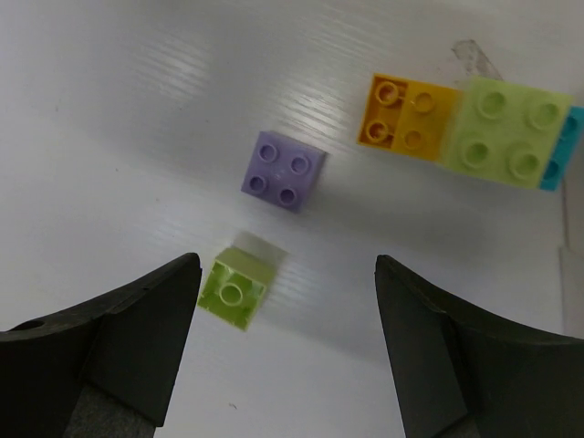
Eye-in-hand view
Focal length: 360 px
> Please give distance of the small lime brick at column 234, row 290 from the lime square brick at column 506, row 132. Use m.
approx. 0.143 metres
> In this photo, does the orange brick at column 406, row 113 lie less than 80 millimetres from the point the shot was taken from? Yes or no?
no
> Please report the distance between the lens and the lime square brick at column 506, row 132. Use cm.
approx. 11.6 centimetres
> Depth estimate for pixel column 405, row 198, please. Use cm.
approx. 18.2 centimetres
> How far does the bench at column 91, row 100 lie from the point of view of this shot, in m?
approx. 0.199 metres
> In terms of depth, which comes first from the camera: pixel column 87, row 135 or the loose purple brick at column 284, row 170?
the loose purple brick at column 284, row 170
